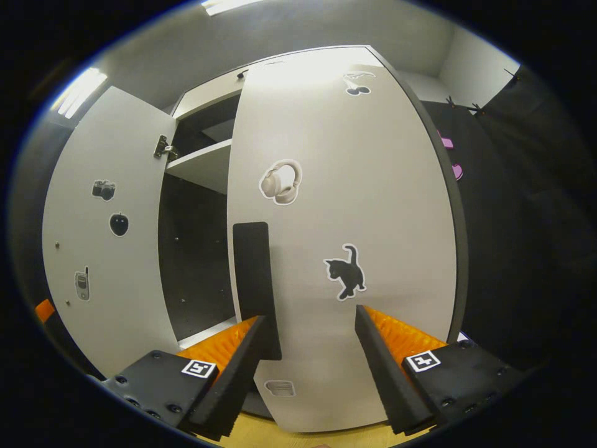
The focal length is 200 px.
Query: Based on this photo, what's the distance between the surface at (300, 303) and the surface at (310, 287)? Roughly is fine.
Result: approximately 1 in
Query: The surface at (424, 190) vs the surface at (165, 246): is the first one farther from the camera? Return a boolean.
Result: false
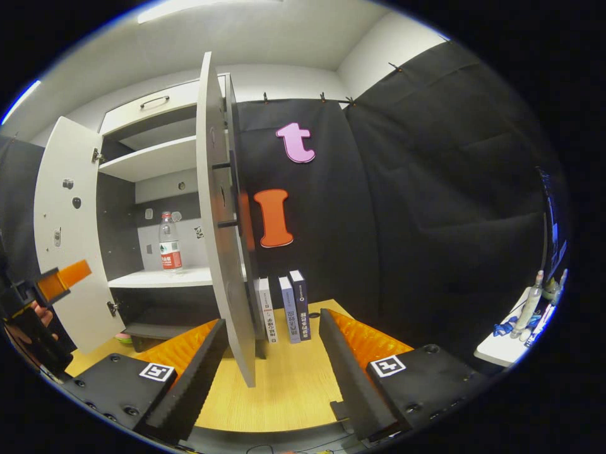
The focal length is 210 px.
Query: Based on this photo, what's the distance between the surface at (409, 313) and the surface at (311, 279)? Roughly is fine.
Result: approximately 24 in
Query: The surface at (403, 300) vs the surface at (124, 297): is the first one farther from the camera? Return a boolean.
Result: true
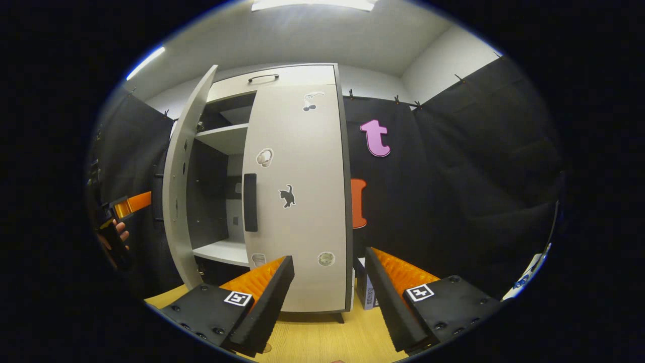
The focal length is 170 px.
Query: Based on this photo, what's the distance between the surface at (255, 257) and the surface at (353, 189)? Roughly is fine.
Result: approximately 26 in
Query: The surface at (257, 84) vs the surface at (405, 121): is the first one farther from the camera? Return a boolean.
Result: false
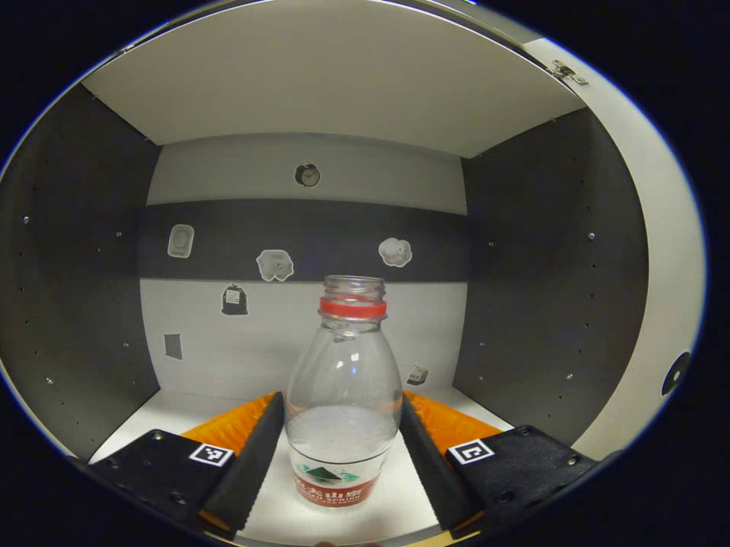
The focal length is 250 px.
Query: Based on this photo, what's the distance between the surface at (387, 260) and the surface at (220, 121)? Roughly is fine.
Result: approximately 12 in
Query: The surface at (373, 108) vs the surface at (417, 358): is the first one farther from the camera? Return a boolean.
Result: false
